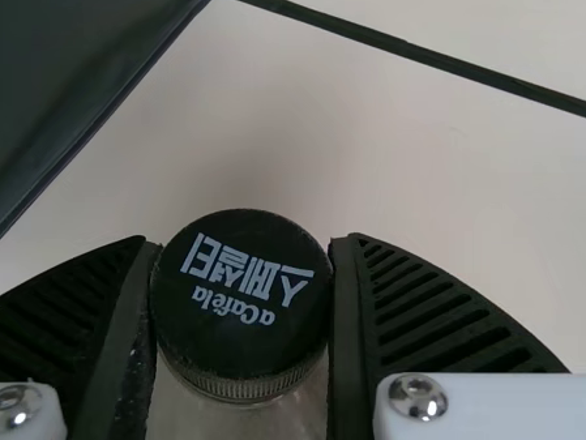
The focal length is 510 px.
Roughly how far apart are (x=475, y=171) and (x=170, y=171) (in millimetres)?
195

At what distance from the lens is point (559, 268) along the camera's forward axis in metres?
0.296

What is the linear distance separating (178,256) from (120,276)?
12 millimetres

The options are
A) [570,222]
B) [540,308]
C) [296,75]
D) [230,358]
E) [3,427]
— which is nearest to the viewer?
[3,427]

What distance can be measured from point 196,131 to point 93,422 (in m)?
0.282

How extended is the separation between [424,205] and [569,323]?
0.101 m

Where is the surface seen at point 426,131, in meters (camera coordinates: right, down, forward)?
(0.090, -0.060, 0.343)

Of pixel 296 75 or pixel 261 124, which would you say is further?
pixel 296 75

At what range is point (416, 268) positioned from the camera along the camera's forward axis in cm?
11.1

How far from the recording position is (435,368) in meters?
0.085

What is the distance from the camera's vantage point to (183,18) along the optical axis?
1.271ft

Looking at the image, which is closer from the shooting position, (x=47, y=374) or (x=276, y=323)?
(x=47, y=374)

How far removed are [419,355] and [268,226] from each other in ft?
0.151

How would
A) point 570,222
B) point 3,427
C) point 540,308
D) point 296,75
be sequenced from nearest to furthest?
point 3,427 < point 540,308 < point 570,222 < point 296,75

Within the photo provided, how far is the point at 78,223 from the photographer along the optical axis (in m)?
0.300

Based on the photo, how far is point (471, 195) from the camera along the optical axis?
0.318 metres

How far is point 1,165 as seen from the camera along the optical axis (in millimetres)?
279

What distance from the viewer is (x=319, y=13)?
0.401 m

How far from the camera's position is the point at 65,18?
0.275 metres

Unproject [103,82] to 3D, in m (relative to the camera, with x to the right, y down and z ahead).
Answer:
(-0.125, -0.090, 0.329)

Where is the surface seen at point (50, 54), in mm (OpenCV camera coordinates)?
(-135, -92, 276)

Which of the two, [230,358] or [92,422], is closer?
[92,422]

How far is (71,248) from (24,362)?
22.7cm
